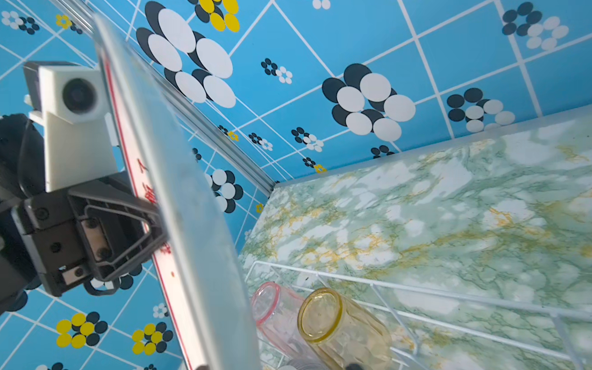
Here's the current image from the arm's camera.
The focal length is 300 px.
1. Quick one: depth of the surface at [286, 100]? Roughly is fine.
68 cm
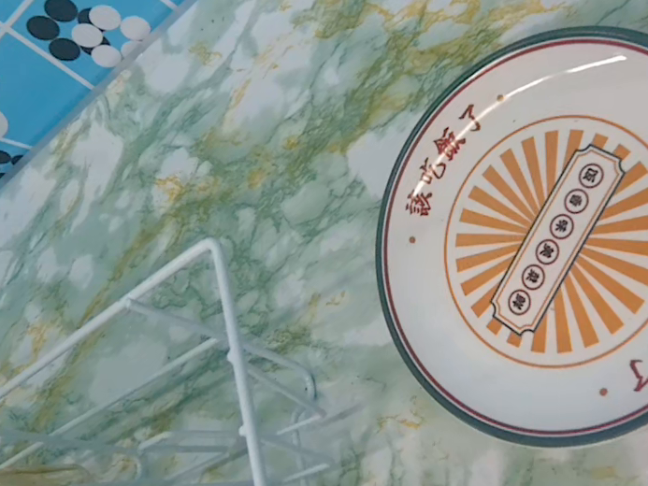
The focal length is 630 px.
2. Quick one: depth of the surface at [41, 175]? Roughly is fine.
61 cm
